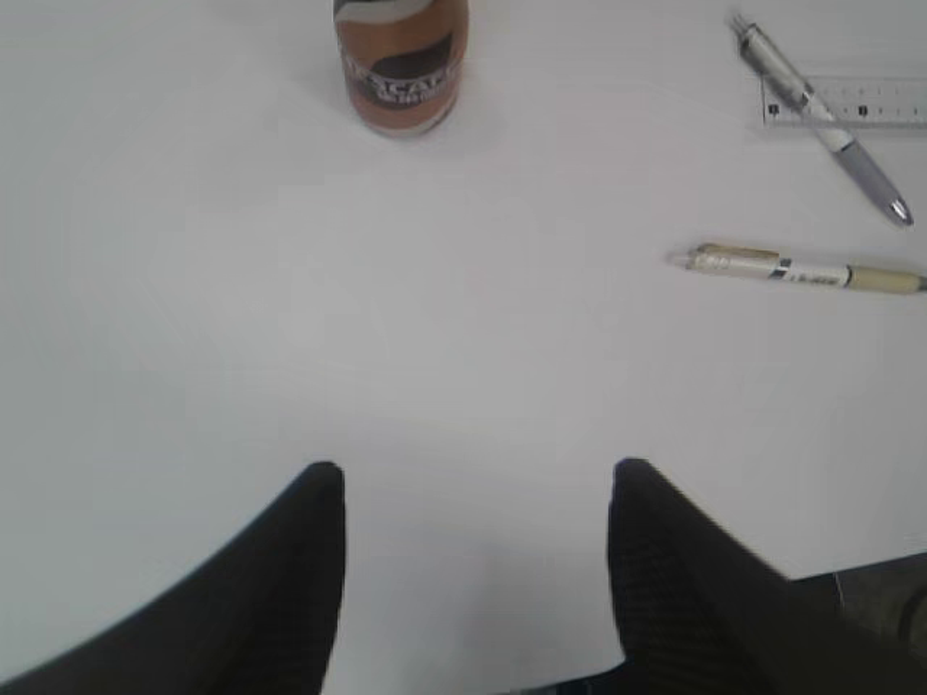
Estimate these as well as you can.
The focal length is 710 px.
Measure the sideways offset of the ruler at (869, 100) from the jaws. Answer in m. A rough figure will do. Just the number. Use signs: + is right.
0.22
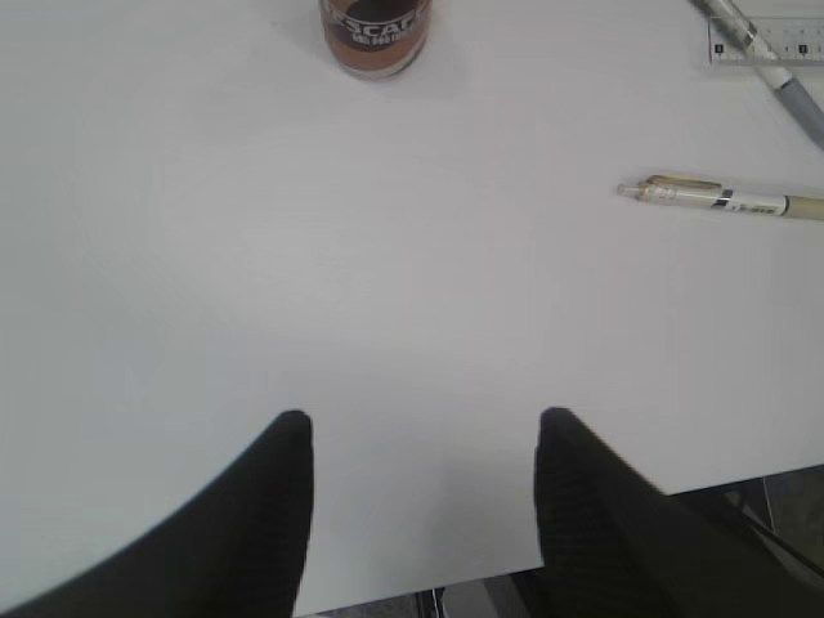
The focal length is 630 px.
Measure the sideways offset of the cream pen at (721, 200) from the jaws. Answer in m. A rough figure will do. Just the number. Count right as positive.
0.17
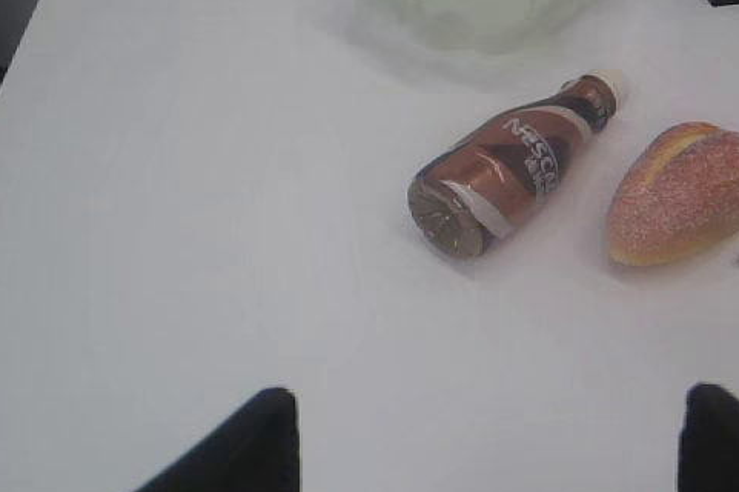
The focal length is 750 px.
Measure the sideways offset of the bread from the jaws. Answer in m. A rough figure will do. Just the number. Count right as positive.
0.11
